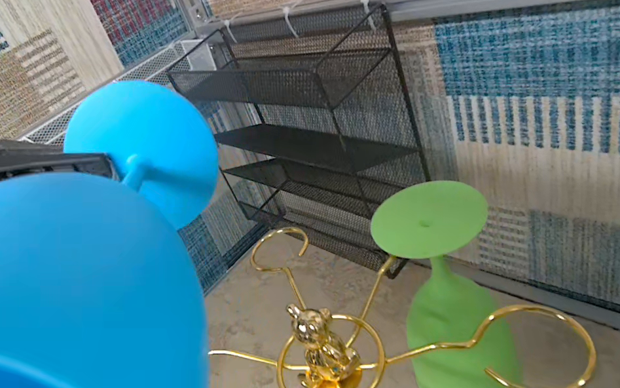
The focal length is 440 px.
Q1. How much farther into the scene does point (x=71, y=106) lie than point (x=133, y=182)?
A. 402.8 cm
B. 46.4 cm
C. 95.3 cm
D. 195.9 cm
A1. B

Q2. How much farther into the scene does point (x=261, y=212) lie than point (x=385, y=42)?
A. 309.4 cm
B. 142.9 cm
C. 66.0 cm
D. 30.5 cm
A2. D

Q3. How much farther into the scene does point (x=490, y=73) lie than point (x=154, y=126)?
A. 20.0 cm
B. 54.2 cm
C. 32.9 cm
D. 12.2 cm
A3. C

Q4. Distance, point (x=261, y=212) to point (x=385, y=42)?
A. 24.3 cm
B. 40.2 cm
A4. B

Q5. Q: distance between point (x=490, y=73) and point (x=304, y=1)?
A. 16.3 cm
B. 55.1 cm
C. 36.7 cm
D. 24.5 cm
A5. D

